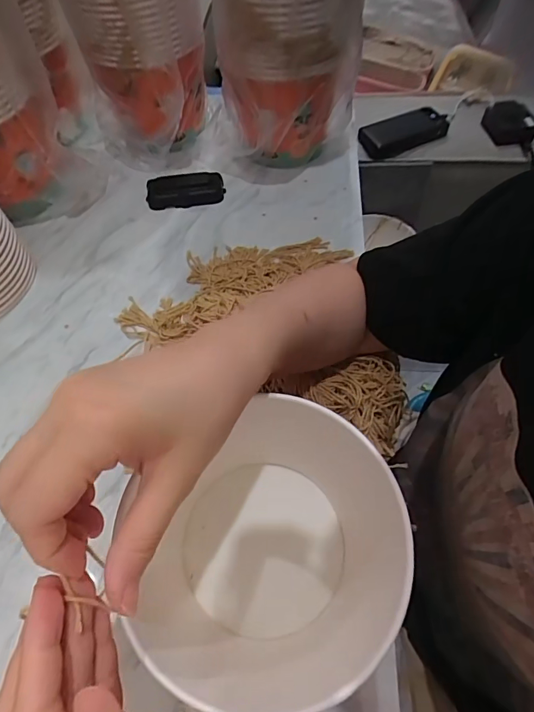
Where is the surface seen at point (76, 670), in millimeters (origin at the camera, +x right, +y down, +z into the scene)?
(-86, 142, 194)

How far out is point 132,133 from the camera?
0.638 meters

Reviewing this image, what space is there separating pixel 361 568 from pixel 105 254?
0.470m

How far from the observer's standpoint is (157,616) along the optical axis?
0.323m

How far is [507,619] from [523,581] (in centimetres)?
3.4

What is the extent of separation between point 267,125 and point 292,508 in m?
0.477

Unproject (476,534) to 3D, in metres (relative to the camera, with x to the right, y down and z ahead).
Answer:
(0.155, 0.131, 0.317)

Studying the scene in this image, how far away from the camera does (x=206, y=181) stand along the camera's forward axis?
60.2 centimetres

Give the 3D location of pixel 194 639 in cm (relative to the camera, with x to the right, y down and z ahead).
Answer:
(-5.4, 21.1, 31.9)

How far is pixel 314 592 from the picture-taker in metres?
0.334

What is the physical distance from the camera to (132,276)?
1.773ft

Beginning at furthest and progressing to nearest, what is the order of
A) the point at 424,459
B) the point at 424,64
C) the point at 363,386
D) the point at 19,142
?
the point at 424,64, the point at 19,142, the point at 424,459, the point at 363,386

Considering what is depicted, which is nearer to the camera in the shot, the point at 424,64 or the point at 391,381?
the point at 391,381

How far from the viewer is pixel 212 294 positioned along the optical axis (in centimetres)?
48.4

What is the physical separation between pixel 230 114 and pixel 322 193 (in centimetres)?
16.4

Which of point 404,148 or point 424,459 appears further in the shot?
point 404,148

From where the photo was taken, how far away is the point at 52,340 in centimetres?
49.2

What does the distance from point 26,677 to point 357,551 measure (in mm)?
242

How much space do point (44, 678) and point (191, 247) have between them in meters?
0.475

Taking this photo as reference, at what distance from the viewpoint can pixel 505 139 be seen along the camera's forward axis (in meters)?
0.782

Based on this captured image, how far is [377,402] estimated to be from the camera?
1.323 ft

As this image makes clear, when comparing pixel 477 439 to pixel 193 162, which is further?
pixel 193 162

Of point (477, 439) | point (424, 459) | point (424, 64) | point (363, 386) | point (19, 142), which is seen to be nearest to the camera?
point (477, 439)
